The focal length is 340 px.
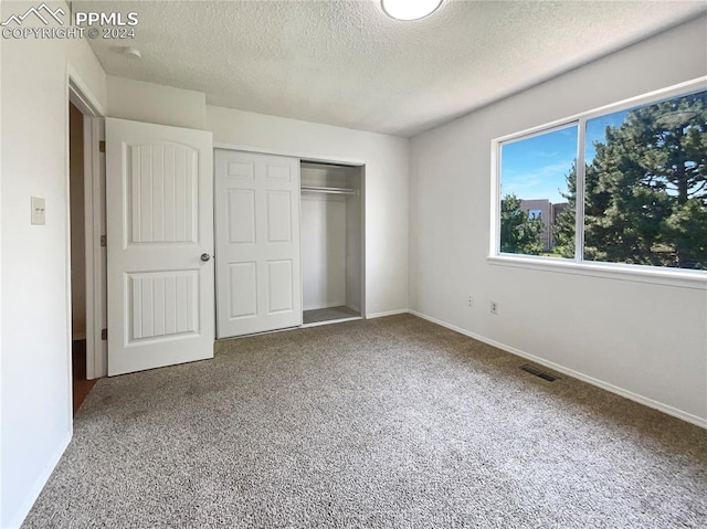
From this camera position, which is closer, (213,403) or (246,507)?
(246,507)

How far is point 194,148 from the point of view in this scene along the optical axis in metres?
2.93

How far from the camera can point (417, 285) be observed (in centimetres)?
458

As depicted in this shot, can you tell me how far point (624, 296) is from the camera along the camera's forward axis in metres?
2.39

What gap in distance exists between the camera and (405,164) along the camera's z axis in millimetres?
4617

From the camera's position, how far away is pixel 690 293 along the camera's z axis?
2.08 meters

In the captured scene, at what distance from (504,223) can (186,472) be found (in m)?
3.33

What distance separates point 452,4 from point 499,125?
163 cm

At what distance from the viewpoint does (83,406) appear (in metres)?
2.23

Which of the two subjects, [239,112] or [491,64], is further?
[239,112]

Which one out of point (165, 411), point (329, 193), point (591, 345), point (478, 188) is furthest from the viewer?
point (329, 193)

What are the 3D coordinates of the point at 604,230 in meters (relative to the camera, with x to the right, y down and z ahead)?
(1.95, -0.27, 2.61)

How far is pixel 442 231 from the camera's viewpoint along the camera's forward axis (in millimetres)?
4090

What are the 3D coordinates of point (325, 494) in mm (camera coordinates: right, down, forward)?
(-125, 1022, 1496)

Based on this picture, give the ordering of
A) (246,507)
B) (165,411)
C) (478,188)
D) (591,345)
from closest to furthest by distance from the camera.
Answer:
(246,507)
(165,411)
(591,345)
(478,188)

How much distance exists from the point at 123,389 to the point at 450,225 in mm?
3493

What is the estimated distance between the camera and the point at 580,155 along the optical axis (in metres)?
2.73

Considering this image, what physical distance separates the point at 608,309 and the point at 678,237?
2.08 ft

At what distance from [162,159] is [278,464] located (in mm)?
2508

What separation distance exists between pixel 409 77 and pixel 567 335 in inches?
98.5

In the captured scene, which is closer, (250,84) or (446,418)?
(446,418)

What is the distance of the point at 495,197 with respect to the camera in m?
3.48

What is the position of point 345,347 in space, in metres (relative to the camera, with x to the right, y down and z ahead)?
(-0.08, 0.84, 3.39)
